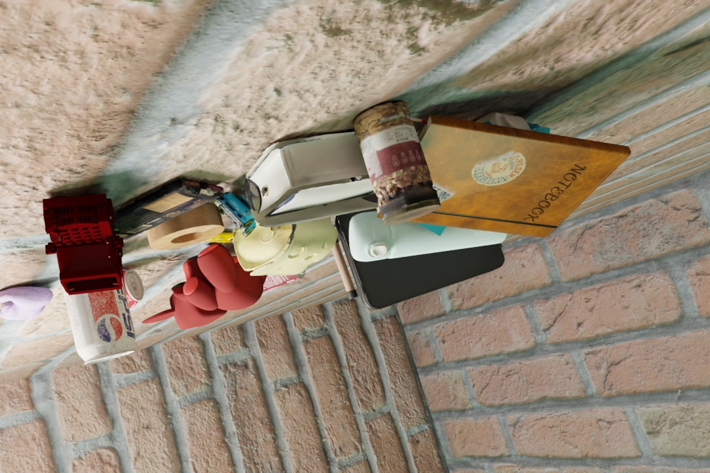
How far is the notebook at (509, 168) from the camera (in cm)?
69.6
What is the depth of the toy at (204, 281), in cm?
101.5
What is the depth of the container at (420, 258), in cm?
92.9
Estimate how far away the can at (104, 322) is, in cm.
81.6
